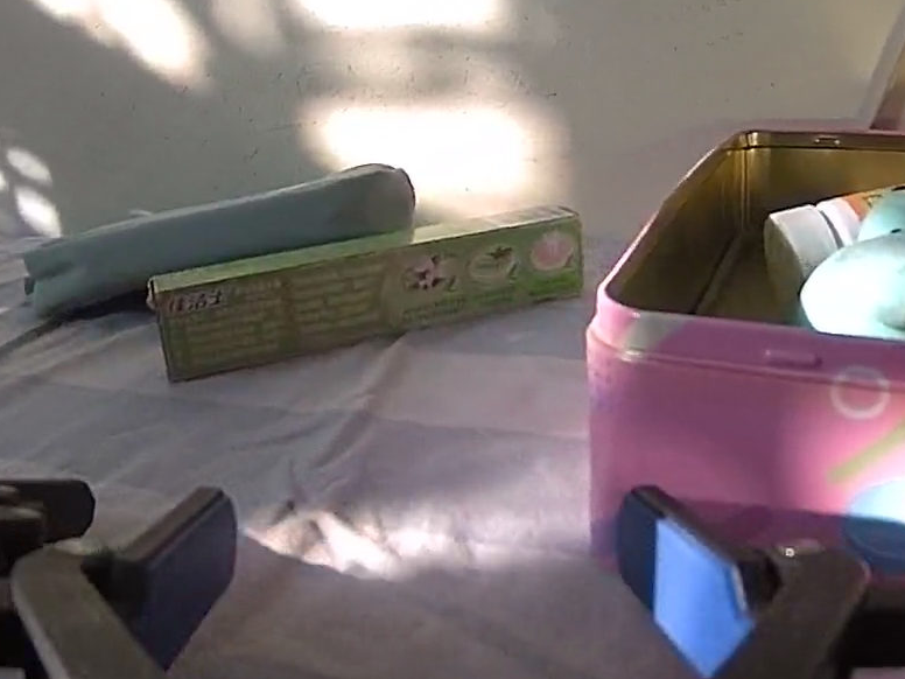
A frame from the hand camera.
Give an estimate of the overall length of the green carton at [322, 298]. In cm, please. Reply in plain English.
My estimate is 19.7 cm.

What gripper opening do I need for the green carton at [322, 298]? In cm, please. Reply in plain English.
4.4 cm, roughly.

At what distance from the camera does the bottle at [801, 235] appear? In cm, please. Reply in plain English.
Roughly 31.5 cm from the viewpoint.

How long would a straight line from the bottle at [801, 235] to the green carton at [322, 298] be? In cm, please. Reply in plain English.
Around 20.0 cm, point to point.

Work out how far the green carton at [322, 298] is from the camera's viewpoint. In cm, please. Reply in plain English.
About 37.1 cm from the camera.

